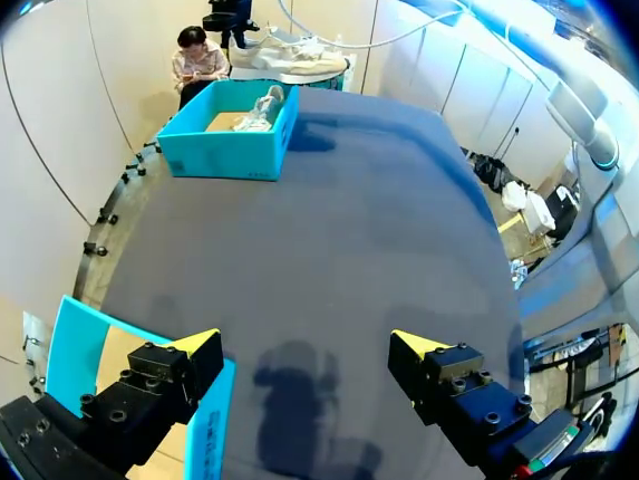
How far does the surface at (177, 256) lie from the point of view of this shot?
421 mm.
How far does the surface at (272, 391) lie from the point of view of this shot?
313 mm.
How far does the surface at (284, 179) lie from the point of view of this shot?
560 mm.
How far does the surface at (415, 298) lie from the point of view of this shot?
423 mm.
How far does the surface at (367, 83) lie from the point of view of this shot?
1891 mm.
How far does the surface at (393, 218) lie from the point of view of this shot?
526 mm.
